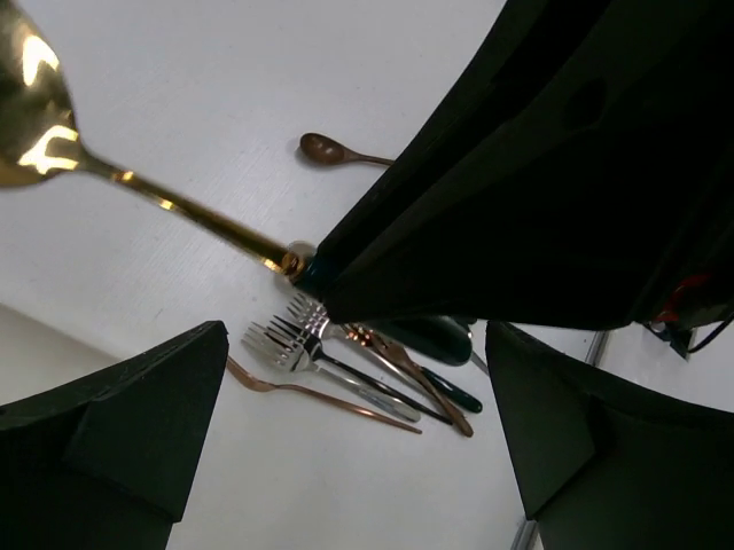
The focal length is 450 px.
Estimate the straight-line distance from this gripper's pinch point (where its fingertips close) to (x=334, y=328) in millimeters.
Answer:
286

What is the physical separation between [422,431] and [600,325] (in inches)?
14.39

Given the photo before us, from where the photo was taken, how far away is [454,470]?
1.499 ft

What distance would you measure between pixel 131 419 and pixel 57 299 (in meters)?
0.338

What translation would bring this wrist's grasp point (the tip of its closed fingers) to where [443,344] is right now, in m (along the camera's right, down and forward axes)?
(0.030, 0.004, -0.003)

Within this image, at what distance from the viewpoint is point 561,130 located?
0.258 ft

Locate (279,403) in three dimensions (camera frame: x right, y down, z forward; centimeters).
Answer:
(-8.3, 11.2, 40.8)

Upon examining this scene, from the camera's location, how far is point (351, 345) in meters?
0.438

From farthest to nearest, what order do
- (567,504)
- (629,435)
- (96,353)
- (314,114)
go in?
(314,114) → (96,353) → (567,504) → (629,435)

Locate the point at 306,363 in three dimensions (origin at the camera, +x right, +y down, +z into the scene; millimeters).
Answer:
(-59, 77, 418)

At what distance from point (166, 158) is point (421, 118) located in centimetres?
27.9

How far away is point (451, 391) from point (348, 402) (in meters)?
0.109

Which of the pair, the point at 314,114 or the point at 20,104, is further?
the point at 314,114

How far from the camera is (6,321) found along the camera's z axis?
0.345m

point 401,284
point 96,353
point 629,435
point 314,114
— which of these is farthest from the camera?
point 314,114

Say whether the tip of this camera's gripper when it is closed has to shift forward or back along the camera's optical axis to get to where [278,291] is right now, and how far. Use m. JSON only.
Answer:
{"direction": "forward", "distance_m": 0.276}

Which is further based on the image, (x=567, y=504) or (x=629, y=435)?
(x=567, y=504)

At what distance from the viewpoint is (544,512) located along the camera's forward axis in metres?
0.102

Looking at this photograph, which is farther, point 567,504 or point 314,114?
point 314,114

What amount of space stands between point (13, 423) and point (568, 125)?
4.04 inches

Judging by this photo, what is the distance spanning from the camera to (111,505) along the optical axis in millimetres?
87

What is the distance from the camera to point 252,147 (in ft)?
1.450

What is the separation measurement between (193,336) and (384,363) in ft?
1.081

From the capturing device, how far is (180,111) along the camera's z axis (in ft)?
1.390

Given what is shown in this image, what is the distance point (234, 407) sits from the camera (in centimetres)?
39.5

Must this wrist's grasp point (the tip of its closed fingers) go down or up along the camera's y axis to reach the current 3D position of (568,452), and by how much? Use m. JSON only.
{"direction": "down", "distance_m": 0.018}

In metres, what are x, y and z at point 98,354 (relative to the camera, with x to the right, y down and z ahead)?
(-0.222, 0.060, 0.362)
